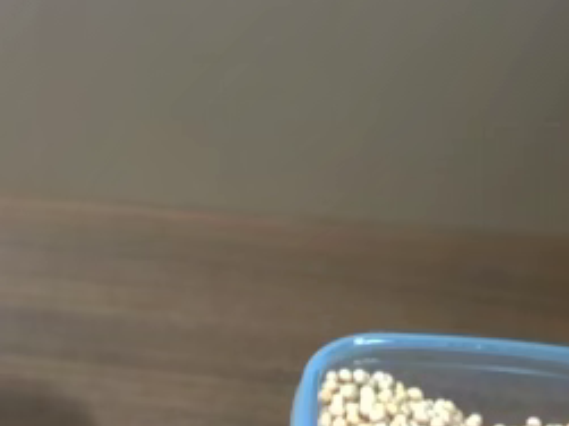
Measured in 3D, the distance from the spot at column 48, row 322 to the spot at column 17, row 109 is 22.5 cm.
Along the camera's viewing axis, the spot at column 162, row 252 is 55.7 cm out.
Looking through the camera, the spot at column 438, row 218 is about 63.3 cm away.
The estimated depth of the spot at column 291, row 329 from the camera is 47.3 cm.
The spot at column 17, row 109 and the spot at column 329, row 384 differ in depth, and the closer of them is the spot at column 329, row 384.
